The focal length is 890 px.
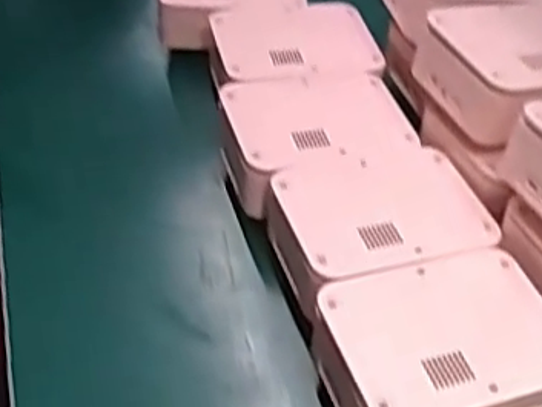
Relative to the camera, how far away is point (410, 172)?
0.58 m

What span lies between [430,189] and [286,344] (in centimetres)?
13.5

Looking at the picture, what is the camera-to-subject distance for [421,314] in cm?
49.1

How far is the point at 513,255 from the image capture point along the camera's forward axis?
21.42 inches

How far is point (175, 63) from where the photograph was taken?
2.646 ft

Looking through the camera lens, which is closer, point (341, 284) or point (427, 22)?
point (341, 284)

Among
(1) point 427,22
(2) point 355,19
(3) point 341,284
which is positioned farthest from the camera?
(2) point 355,19

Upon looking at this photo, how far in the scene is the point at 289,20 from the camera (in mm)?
730

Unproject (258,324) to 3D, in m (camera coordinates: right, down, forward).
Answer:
(-0.007, 0.076, 0.572)

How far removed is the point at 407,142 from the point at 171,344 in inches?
8.20

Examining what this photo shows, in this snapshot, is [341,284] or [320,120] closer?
[341,284]

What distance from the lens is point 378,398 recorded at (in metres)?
0.45

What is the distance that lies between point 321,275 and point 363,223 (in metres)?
0.05

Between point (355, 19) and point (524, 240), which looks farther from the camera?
point (355, 19)

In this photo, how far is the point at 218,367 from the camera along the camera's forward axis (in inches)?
21.67

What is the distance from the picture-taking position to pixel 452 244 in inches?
20.98

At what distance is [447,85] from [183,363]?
0.813ft

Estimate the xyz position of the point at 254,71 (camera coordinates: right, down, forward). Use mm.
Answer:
(-12, -99, 660)

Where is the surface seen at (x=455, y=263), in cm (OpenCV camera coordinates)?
(10.9, 3.5, 52.3)

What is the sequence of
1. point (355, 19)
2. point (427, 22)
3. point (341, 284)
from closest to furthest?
point (341, 284)
point (427, 22)
point (355, 19)

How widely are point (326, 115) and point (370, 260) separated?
13.6cm

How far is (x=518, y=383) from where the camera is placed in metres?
0.46

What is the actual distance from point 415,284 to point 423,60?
0.568ft
